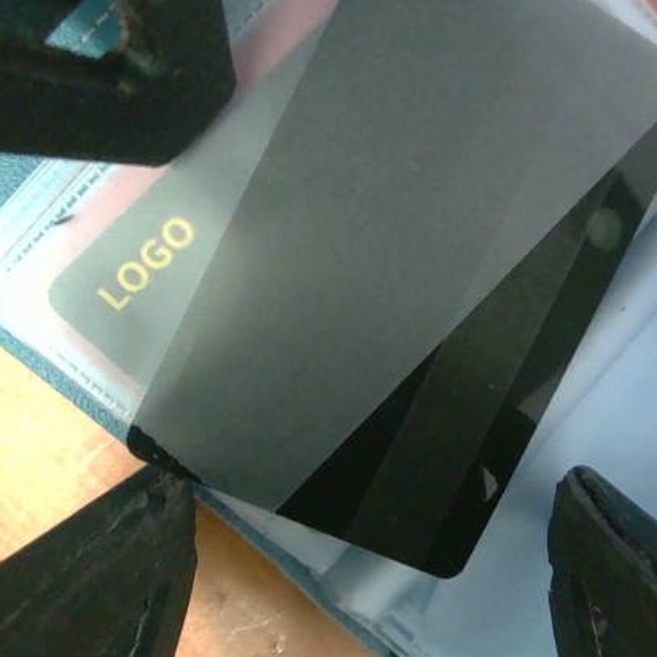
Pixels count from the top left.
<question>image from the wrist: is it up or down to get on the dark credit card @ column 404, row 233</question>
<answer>up</answer>
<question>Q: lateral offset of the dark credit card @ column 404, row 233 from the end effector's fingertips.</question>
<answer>0.003 m right</answer>
